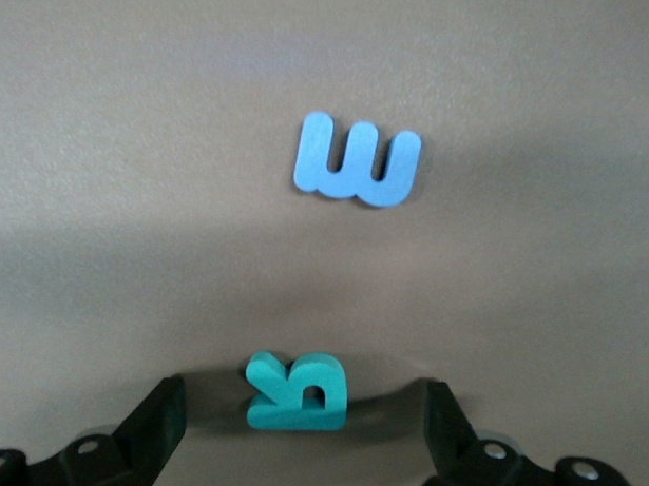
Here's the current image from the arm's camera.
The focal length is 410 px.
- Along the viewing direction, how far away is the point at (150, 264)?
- 13.8 centimeters.
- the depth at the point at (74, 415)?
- 14.8 centimeters.
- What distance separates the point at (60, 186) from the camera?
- 13.4 centimeters.
